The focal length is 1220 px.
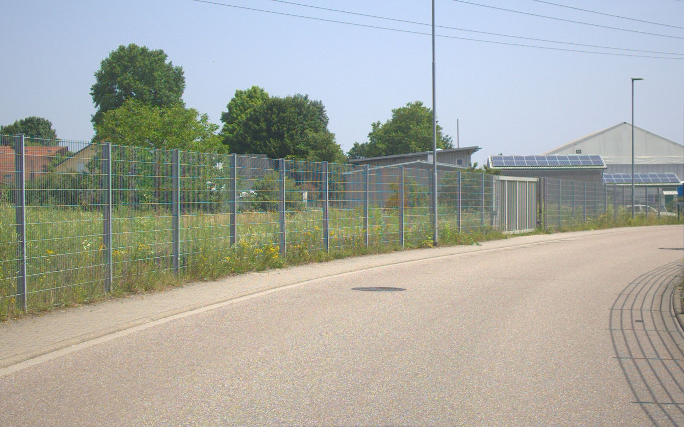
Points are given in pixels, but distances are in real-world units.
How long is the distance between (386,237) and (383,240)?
139 millimetres

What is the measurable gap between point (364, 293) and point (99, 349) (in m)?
6.95

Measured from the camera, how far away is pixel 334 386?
954cm

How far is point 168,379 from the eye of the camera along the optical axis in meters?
9.78

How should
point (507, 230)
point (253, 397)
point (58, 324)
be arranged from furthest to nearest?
point (507, 230)
point (58, 324)
point (253, 397)

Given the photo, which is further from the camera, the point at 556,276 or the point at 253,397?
the point at 556,276

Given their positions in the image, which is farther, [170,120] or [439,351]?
[170,120]

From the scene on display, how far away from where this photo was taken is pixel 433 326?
544 inches

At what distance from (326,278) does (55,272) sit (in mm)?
6522

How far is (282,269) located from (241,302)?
6.02 metres

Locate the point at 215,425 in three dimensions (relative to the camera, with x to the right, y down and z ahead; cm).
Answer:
(-81, 140, 797)

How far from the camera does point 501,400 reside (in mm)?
9051

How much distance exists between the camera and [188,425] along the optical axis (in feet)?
25.9

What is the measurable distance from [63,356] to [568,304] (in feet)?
26.2

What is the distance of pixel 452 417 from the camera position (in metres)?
8.31

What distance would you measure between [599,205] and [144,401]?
46.2 meters

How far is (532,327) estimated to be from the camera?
13875 mm

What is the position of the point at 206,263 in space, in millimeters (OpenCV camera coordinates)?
(-2140, 867, 19537)

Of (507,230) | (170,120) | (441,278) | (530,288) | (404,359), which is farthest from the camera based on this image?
(170,120)

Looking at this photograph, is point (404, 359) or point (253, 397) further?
point (404, 359)

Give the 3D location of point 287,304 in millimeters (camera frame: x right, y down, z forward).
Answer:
(-701, 1268, 16346)

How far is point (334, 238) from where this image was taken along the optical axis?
26.1 meters

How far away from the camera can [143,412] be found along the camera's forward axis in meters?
8.35
